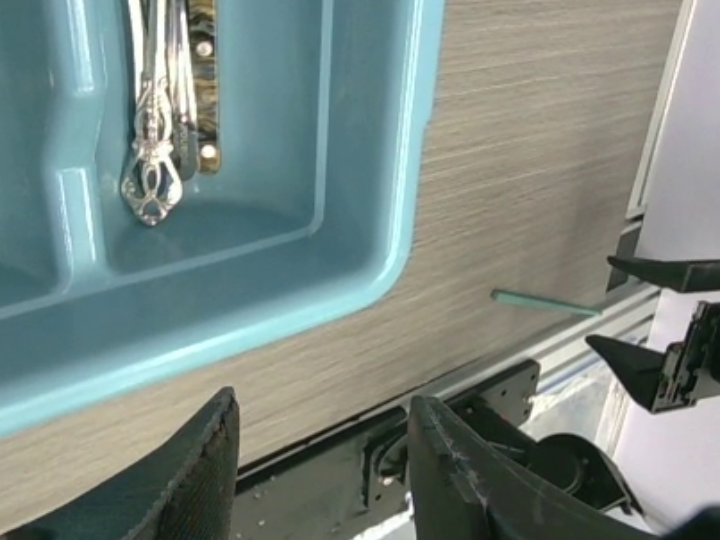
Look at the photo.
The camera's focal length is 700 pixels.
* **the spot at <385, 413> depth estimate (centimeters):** 52.9
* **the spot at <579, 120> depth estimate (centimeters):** 53.1
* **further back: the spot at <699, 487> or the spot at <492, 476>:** spot at <699, 487>
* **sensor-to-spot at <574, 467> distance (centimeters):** 48.3
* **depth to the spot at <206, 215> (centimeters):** 32.8
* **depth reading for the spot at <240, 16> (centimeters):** 30.5
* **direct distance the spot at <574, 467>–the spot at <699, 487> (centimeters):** 39.3
